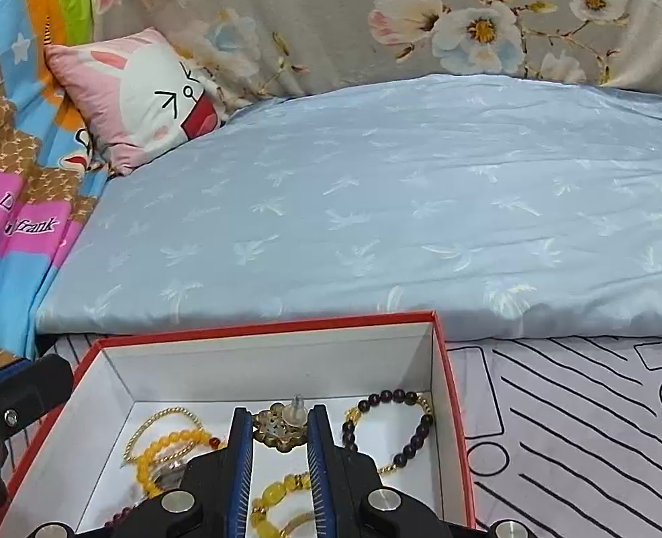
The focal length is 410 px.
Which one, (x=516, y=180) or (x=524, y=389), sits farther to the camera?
(x=516, y=180)

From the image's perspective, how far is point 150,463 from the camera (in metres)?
0.21

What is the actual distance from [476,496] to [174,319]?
258mm

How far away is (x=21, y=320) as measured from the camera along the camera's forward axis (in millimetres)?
351

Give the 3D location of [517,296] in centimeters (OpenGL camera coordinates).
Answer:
(13.1, -1.6, -27.1)

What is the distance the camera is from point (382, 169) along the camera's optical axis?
51.5 centimetres

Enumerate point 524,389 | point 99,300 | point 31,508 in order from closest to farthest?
point 31,508 → point 524,389 → point 99,300

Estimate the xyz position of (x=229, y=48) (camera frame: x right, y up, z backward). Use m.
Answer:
(-0.233, 0.561, -0.918)

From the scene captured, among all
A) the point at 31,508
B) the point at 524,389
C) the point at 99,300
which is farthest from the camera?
the point at 99,300

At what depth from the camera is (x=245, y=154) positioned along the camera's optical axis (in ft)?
2.20

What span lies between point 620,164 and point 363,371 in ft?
1.66

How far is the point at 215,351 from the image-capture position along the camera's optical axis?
0.822 ft

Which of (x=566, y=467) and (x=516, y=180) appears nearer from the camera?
(x=566, y=467)

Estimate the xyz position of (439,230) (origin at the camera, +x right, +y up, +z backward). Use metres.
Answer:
(0.098, 0.036, -0.366)

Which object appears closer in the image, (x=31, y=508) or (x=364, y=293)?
(x=31, y=508)

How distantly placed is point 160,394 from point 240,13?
3.018ft

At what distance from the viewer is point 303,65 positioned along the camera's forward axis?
0.94m

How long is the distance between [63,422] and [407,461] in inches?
8.30

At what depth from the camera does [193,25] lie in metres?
0.88

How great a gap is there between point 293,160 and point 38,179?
428 millimetres

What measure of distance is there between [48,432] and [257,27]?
968 millimetres

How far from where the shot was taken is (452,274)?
30.5 cm

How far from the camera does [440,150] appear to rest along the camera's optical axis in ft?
1.81
